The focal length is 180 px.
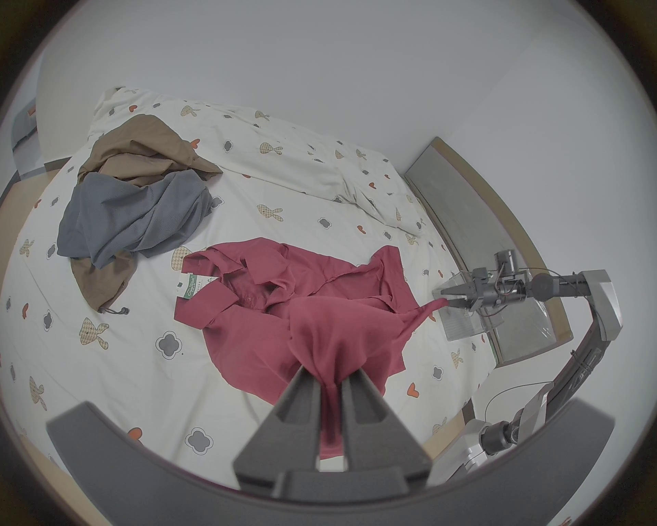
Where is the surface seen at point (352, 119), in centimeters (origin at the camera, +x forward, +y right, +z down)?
(85.9, 14.3, -84.4)

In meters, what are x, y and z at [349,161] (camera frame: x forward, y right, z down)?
(0.807, 0.104, -0.511)

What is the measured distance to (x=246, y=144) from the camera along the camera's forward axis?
0.519m

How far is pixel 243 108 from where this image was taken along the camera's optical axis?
25.74 inches

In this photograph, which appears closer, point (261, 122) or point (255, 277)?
point (255, 277)

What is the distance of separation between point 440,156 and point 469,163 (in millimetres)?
217

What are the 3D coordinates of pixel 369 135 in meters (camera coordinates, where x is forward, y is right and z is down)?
(0.969, 0.263, -0.818)

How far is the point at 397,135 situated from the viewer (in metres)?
0.998

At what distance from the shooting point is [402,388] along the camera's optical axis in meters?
0.372

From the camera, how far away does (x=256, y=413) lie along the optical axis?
9.23 inches

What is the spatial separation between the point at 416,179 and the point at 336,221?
1.044m

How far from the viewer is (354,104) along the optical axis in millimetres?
781

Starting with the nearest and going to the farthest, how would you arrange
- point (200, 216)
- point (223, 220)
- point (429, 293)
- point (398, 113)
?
point (200, 216), point (223, 220), point (429, 293), point (398, 113)

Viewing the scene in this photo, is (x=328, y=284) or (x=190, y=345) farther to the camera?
(x=328, y=284)

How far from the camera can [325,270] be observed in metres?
0.432

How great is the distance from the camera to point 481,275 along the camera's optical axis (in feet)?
1.109

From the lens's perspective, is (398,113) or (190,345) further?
(398,113)

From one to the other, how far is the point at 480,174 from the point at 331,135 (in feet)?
3.263

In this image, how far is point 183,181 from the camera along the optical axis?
0.286 meters

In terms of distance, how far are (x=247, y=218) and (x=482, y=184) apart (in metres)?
1.258

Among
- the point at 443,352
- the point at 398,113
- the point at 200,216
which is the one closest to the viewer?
the point at 200,216

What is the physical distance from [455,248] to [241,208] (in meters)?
1.134

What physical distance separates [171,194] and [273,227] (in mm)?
261
